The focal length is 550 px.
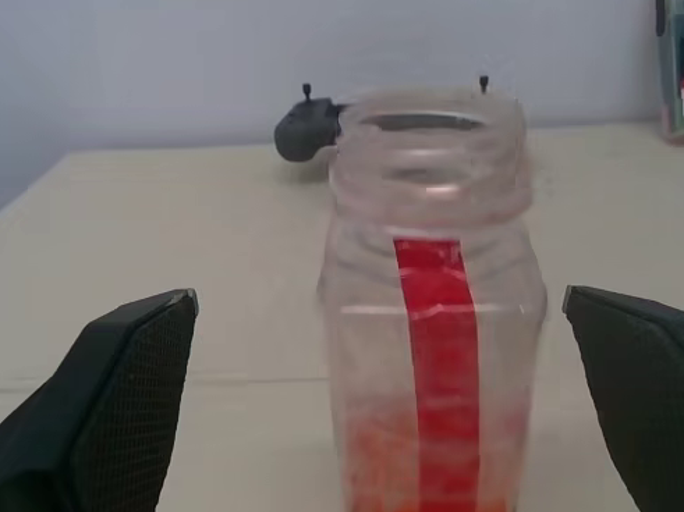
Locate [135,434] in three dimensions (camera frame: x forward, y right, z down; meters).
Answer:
(0.072, -0.027, 0.024)

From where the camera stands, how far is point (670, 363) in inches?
2.81

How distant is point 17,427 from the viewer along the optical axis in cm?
6.0

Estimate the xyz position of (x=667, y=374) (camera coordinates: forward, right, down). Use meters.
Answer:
(0.072, 0.043, 0.016)

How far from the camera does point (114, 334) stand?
0.074 meters

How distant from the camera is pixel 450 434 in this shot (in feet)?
0.355

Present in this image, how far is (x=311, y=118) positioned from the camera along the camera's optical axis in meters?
0.465

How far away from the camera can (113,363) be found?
0.069 metres

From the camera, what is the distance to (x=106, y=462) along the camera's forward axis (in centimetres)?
6.4

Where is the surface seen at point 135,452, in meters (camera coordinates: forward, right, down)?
(0.071, -0.027, 0.026)

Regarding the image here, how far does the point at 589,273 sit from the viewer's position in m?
0.320

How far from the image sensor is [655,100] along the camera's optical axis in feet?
1.949
